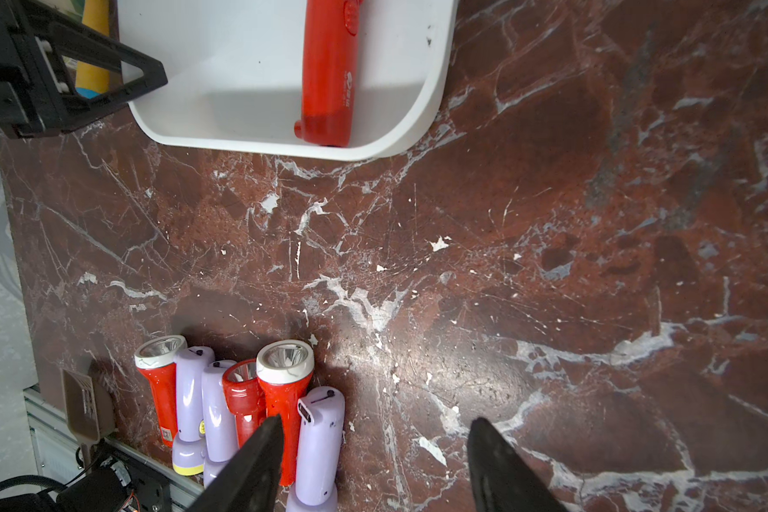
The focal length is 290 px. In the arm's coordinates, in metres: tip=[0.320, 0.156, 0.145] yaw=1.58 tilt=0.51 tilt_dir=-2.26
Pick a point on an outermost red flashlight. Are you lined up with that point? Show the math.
Outermost red flashlight: at (155, 353)
Spot straight below the gripper: (447, 308)
Gap right in the picture ~ -0.304 m
Gap up in the picture ~ -0.076 m
Picture right, in the arm's axes = (cos(yaw), sin(yaw)) = (cos(1.58), sin(1.58)) = (-0.009, 1.000)
Picture up, in the arm's axes = (-sin(yaw), cos(yaw)) = (-1.000, -0.009)
Move = gap right * picture right + gap up * picture up = -0.304 * (-0.009, 1.000) + (-0.076) * (-1.000, -0.009) = (0.079, -0.303) m
Target = tip + move = (0.320, 0.156) + (0.079, -0.303) = (0.399, -0.147) m
Length of the move = sqrt(0.079**2 + (-0.303)**2) = 0.313 m
Lined up (within 0.02 m)? 0.313 >= 0.02, so no
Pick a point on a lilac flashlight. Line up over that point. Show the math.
Lilac flashlight: at (311, 502)
Spot straight below the gripper: (447, 308)
Gap right in the picture ~ -0.103 m
Gap up in the picture ~ -0.166 m
Picture right, in the arm's axes = (cos(yaw), sin(yaw)) = (cos(1.58), sin(1.58)) = (-0.009, 1.000)
Picture up, in the arm's axes = (-sin(yaw), cos(yaw)) = (-1.000, -0.009)
Move = gap right * picture right + gap up * picture up = -0.103 * (-0.009, 1.000) + (-0.166) * (-1.000, -0.009) = (0.167, -0.102) m
Target = tip + move = (0.320, 0.156) + (0.167, -0.102) = (0.487, 0.054) m
Length of the move = sqrt(0.167**2 + (-0.102)**2) = 0.196 m
Lined up before the move (within 0.02 m)? 0.196 >= 0.02, so no
